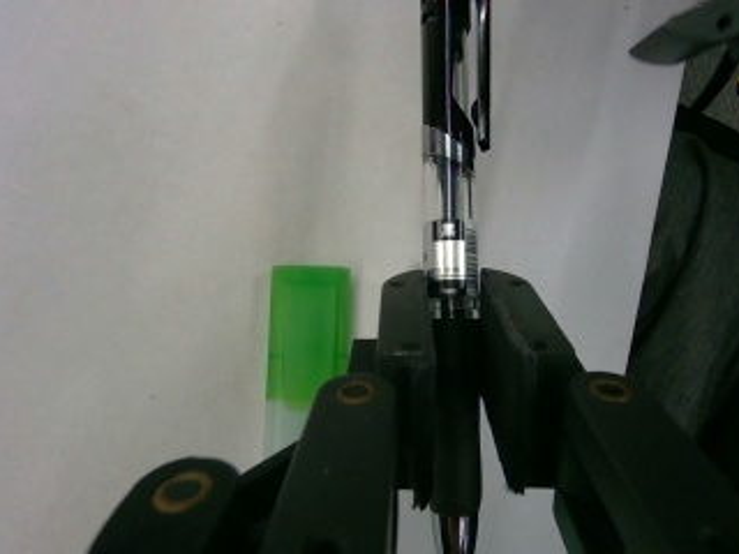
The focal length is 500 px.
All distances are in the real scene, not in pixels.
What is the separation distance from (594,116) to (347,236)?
107mm

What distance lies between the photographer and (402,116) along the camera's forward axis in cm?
17.7

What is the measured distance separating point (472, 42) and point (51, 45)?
148mm

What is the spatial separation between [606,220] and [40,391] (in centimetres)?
19.0

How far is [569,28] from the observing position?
7.57 inches

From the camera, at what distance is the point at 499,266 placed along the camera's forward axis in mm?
169

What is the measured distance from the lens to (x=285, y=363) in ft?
0.47

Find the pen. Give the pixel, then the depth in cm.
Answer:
[453, 174], 8.6 cm

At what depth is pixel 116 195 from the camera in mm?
162

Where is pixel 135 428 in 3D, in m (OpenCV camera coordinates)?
(-0.067, 0.043, 0.148)

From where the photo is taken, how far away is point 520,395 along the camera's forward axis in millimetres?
73

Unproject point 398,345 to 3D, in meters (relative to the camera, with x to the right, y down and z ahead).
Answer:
(0.004, 0.010, 0.074)

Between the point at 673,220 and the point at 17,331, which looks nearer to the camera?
the point at 17,331

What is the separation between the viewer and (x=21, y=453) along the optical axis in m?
0.14

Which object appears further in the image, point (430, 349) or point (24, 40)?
point (24, 40)

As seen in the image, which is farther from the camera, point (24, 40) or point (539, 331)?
point (24, 40)

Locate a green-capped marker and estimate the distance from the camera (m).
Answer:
(310, 335), 0.144 m

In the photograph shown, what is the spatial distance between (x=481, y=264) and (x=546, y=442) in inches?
4.06

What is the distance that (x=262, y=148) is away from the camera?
0.17 m
